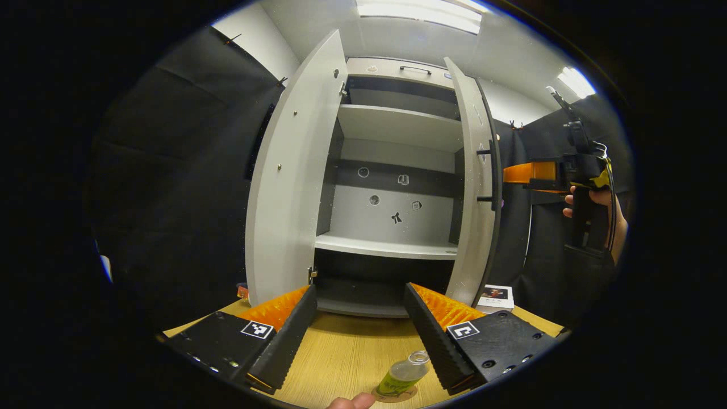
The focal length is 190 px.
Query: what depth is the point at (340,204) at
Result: 0.667 metres
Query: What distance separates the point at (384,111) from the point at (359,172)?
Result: 0.281 metres
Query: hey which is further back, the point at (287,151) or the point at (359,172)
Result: the point at (359,172)
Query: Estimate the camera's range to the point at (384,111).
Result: 0.460 metres
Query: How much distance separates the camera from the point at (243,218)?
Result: 0.871 metres
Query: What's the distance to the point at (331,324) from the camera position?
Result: 0.485 metres
